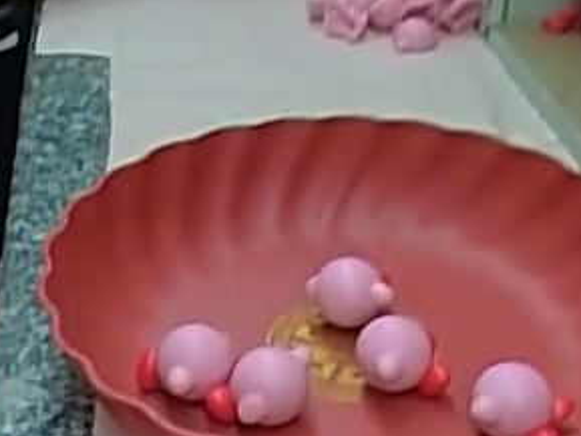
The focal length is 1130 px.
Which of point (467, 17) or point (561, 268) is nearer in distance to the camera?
point (561, 268)

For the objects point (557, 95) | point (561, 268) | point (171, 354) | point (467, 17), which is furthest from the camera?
point (467, 17)

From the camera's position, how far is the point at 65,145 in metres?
0.66

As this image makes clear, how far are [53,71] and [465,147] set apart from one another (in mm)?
322

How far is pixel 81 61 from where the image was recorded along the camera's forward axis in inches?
30.09

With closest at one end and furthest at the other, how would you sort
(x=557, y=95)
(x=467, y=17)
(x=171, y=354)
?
(x=171, y=354) < (x=557, y=95) < (x=467, y=17)

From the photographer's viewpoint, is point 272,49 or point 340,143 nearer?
point 340,143

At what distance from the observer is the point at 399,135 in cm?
55.8

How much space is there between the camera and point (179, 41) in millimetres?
759

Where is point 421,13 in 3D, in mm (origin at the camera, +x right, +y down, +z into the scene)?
(93, -145, 813)

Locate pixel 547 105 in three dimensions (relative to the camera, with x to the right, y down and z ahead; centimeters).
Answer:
(15.7, -6.9, 70.0)

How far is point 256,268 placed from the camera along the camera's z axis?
0.54 metres

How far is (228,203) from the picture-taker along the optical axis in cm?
54.6

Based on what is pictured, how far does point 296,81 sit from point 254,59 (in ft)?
0.10

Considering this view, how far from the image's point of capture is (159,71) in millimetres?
735

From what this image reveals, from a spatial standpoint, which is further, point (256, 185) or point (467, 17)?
point (467, 17)

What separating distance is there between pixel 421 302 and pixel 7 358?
190 millimetres

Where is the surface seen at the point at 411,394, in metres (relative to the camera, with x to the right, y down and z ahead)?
(0.048, 0.070, 0.448)

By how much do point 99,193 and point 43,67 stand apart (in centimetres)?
28.2

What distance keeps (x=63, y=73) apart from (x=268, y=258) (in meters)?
0.28

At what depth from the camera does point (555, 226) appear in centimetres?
51.8

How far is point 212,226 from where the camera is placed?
21.26 inches

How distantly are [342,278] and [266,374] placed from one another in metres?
0.08
